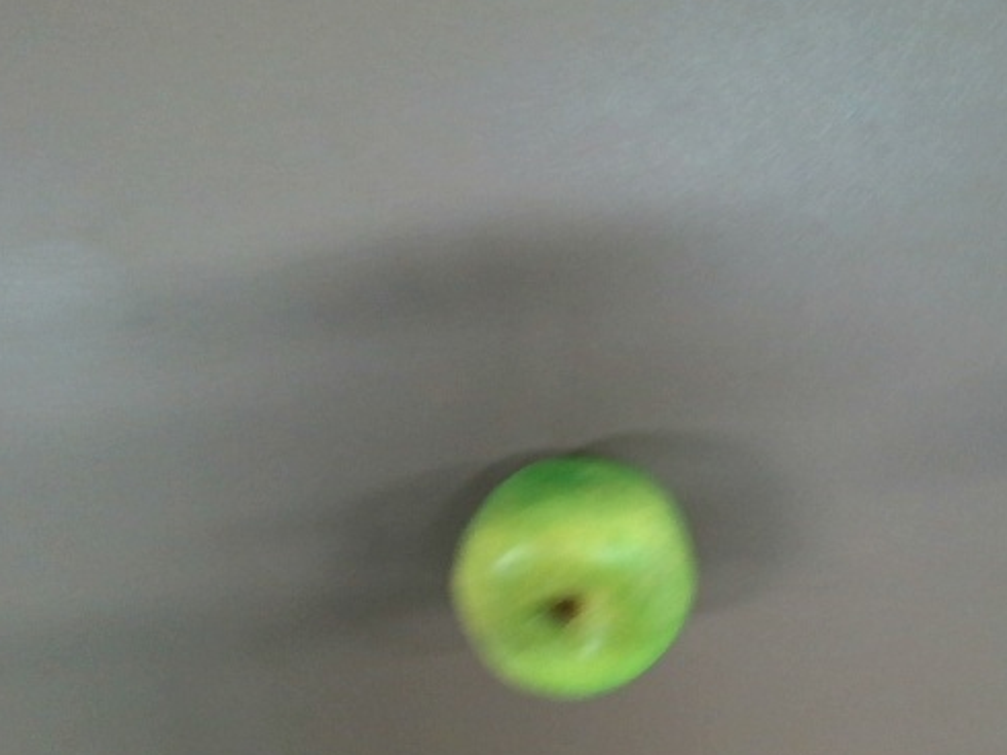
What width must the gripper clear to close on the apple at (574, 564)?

8.8 cm

